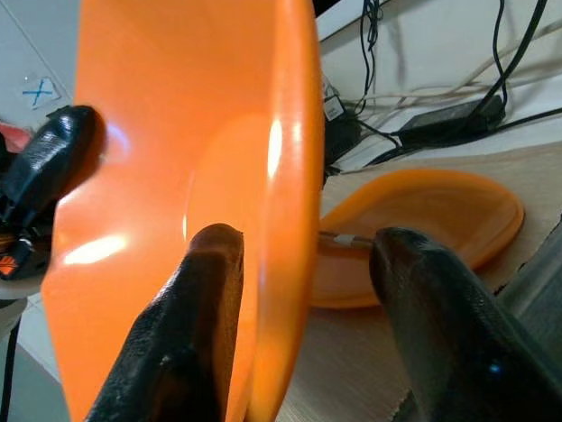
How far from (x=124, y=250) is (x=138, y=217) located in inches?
0.82

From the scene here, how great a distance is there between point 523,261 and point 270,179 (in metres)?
0.251

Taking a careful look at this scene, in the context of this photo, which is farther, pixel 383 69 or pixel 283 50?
pixel 383 69

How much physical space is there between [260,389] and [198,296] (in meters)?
0.021

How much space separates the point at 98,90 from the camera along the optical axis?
0.194m

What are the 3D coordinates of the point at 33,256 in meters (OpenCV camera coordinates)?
(-0.139, 0.026, 0.205)

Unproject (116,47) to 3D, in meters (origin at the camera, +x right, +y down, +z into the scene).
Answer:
(-0.082, -0.082, 0.180)

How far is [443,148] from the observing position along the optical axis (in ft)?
1.600

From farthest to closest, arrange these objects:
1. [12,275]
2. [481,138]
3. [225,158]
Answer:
[481,138] → [12,275] → [225,158]

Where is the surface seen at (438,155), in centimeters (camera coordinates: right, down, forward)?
(20.8, -7.3, 47.6)

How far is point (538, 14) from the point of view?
0.326 metres

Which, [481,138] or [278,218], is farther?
[481,138]

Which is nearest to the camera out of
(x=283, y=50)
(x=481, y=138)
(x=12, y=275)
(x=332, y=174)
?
(x=283, y=50)

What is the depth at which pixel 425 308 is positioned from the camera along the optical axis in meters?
0.069

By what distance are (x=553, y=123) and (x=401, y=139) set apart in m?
0.198

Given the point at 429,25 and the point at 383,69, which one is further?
the point at 383,69

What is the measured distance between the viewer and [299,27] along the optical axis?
6.3cm

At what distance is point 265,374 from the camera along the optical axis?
0.066 m

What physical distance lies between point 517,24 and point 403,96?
0.197m

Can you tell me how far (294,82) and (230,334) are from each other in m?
0.051

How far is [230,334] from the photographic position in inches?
2.91

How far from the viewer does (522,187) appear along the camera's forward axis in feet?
1.026

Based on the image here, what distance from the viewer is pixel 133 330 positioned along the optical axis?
0.062 meters
